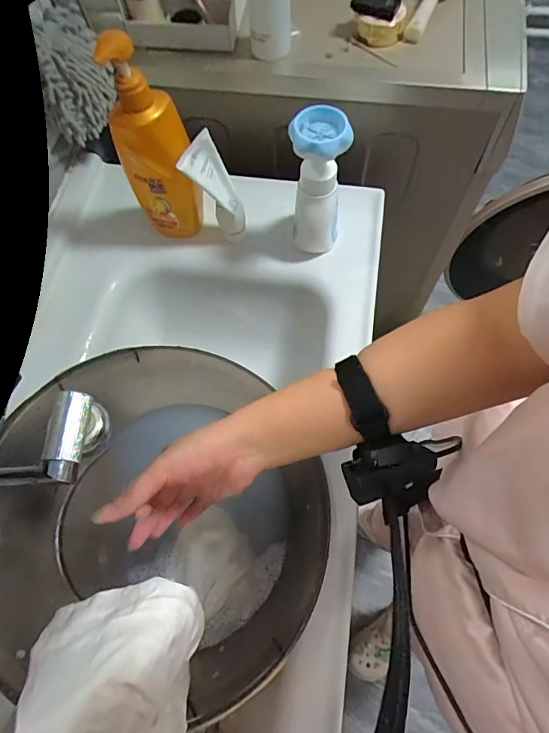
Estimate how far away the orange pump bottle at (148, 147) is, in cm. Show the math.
Edges: (108, 30), (190, 237)
Real size ≈ 27.5 cm
Apparent size = sqrt((190 - 108)^2 + (237 - 30)^2) = 223 px
Focal length ≈ 430 px
Distance = focal length * real size / apparent size = 430 * 27.5 / 223 = 53.0 cm
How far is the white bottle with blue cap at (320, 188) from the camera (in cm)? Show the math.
Edges: (319, 104), (327, 251)
Real size ≈ 19.4 cm
Apparent size = sqrt((327 - 319)^2 + (251 - 104)^2) = 147 px
Distance = focal length * real size / apparent size = 430 * 19.4 / 147 = 56.7 cm
